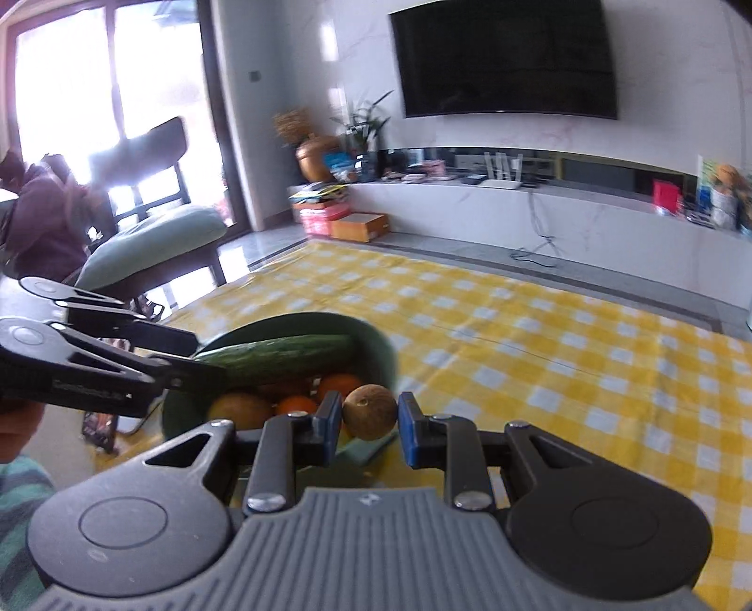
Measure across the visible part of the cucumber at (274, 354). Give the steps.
Real size ~ 3.6 cm
Opposite edges: (272, 339), (279, 380)
Apparent size = sqrt((279 - 272)**2 + (380 - 339)**2) = 42 px
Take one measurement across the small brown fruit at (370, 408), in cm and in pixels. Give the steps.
Real size ~ 2.3 cm
Opposite edges: (370, 384), (370, 440)
Apparent size = 440 - 384 = 56 px
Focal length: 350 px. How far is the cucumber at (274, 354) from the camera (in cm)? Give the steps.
Depth = focal length * real size / apparent size = 350 * 3.6 / 42 = 30.0 cm
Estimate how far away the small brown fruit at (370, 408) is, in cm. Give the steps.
Depth = focal length * real size / apparent size = 350 * 2.3 / 56 = 14.4 cm
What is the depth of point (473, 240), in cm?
177.7
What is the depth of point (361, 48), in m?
1.834
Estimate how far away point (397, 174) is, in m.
2.059
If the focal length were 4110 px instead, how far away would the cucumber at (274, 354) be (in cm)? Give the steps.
Depth = focal length * real size / apparent size = 4110 * 3.6 / 42 = 352.3 cm
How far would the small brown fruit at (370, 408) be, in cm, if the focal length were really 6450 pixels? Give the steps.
Depth = focal length * real size / apparent size = 6450 * 2.3 / 56 = 264.9 cm
